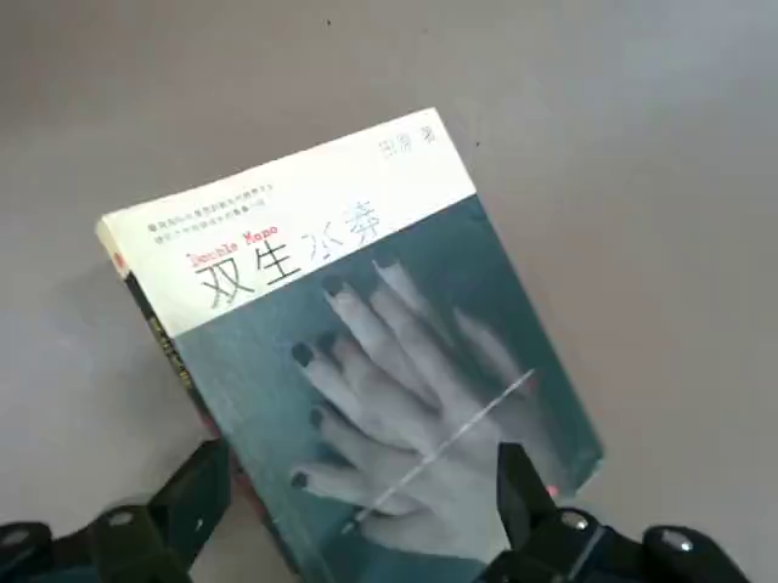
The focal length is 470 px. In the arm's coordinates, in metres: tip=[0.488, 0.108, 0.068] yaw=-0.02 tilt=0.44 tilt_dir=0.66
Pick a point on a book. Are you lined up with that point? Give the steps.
Book: pixel (331, 296)
Going straight down, the gripper lands at: (342, 436)
Offset right in the image ~ -0.004 m
Offset up in the image ~ 0.057 m
Image right, in the arm's axes = (cos(yaw), sin(yaw)) = (cos(-0.02), sin(-0.02)) = (1.000, -0.020)
Image up, in the arm's axes = (-sin(yaw), cos(yaw)) = (0.020, 1.000)
Move = offset right * image right + offset up * image up = -0.004 * (1.000, -0.020) + 0.057 * (0.020, 1.000) = (-0.003, 0.057) m
Target = tip + move = (0.488, 0.108) + (-0.003, 0.057) = (0.485, 0.165) m
Distance to move = sqrt((-0.003)**2 + 0.057**2) = 0.057 m
Lined up (within 0.02 m)? 0.057 >= 0.02, so no
